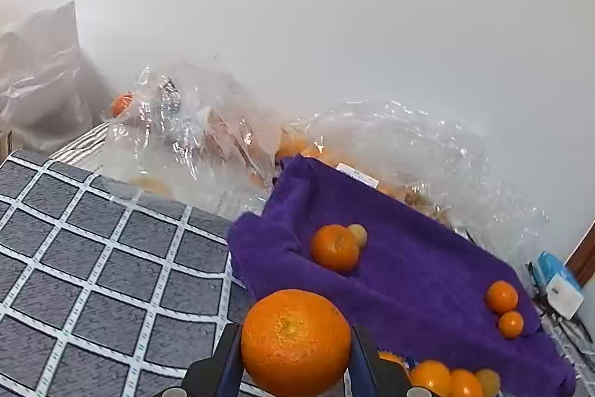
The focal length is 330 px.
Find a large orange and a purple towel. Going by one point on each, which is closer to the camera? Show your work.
Large orange: pixel (296, 337), depth ~ 10.1 cm
Purple towel: pixel (418, 284), depth ~ 31.7 cm
Comparison: 10.1 < 31.7
Closer to the camera: large orange
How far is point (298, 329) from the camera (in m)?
0.102
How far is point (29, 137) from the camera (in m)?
0.319
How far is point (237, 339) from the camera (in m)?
0.104
